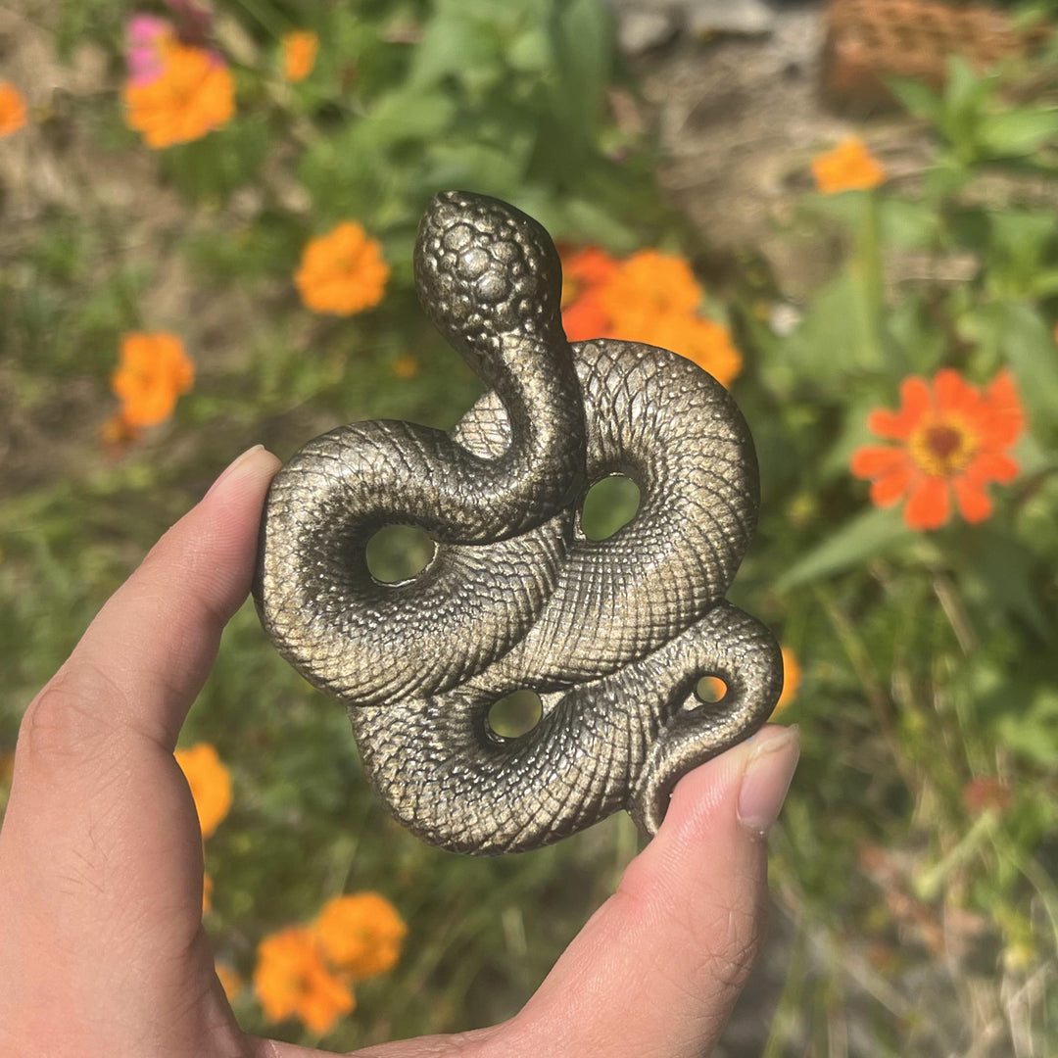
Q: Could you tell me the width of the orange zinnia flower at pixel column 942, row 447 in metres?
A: 0.056
